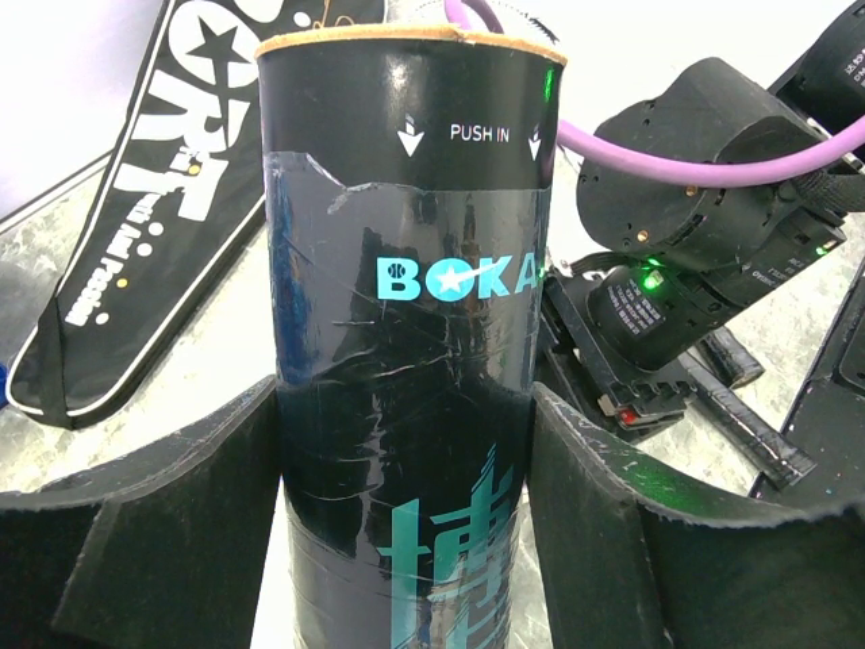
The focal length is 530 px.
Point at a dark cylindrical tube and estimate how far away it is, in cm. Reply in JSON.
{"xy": [410, 135], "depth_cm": 9.1}
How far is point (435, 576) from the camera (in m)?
0.115
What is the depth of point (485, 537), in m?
0.120
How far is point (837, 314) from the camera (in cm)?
43.6
